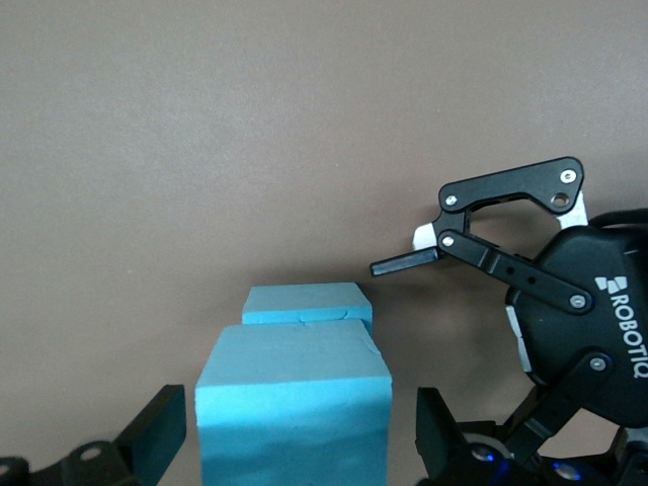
pixel (572, 462) distance from viewpoint (millimetres) = 98
pixel (378, 269) distance from viewpoint (millimetres) = 195
pixel (375, 377) distance from viewpoint (millimetres) = 124
